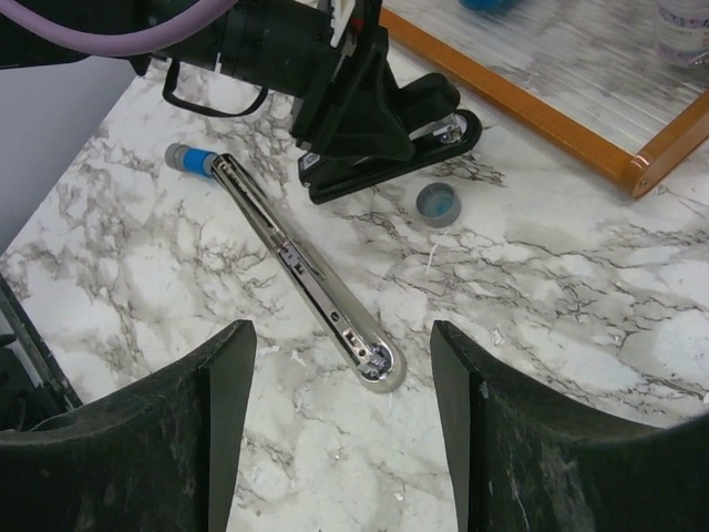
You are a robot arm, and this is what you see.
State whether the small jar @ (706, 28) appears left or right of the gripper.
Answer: right
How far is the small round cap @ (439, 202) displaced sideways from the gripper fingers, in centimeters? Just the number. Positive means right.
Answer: 6.6
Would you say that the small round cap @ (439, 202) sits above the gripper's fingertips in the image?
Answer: yes
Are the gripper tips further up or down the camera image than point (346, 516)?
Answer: up
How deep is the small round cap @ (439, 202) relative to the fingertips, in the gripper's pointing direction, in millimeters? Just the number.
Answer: 196
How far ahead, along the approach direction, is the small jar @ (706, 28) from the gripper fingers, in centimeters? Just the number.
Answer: 21.1
